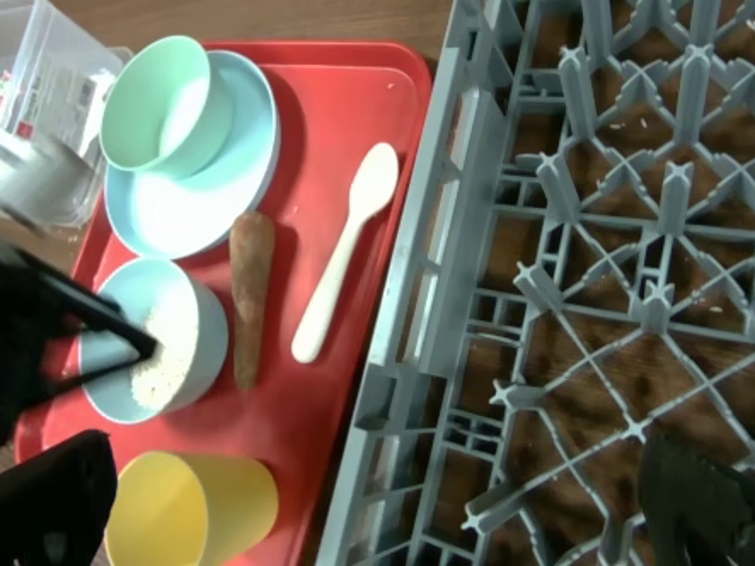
* **the light blue plate seen at (171, 215) lateral position vs fingertips:** Left: 174 millimeters.
* **the red tray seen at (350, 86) left-right relation to gripper:** Left.
* **Aim at the red tray image vertical direction:** Up.
* **forward TCP travel left to the light blue plate seen at (171, 215):** 363 millimeters.
* **fingers to the red tray forward along the tool axis:** 364 millimeters.
